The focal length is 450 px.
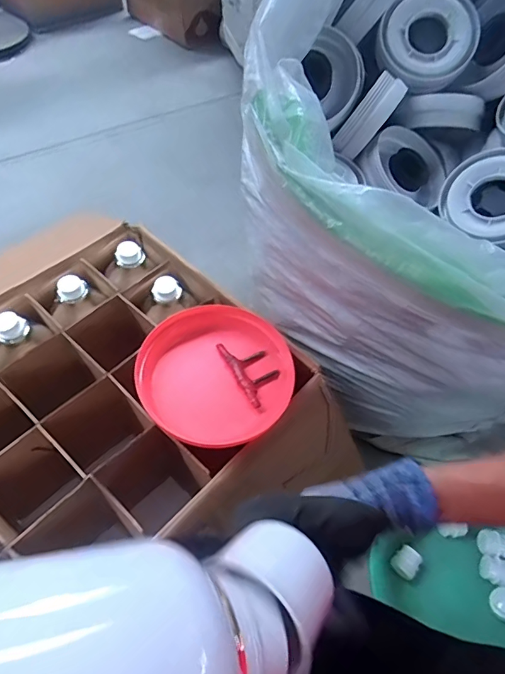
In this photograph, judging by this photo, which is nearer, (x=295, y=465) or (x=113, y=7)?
(x=295, y=465)

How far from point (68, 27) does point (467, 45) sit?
1922 mm

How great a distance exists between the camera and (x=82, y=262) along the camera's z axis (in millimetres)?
834

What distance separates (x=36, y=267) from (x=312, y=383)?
25.12 inches

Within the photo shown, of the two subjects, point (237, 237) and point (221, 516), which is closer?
point (221, 516)

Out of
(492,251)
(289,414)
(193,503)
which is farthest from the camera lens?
(289,414)

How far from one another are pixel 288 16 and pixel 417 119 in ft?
0.782

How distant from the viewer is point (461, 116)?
61.8 cm

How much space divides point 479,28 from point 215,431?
659 millimetres

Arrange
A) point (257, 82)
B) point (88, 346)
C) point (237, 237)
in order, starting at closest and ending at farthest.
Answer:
point (257, 82), point (88, 346), point (237, 237)

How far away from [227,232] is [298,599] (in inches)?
40.71

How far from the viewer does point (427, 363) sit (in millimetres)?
605

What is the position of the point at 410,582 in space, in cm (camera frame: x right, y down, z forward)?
(27.0, 41.8, 76.2)

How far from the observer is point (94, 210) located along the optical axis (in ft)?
4.315

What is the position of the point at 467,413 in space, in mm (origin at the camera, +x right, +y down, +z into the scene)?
(353, 126, 733)

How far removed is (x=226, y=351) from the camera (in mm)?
718

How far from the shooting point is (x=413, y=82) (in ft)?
1.980

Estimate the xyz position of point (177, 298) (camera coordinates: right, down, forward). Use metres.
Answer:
(-0.138, -0.071, 0.827)

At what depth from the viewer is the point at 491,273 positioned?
410 mm

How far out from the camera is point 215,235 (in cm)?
123.6

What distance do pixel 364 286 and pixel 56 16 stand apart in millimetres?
2060

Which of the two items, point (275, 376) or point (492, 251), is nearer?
point (492, 251)

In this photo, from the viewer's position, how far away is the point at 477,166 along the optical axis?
587 mm
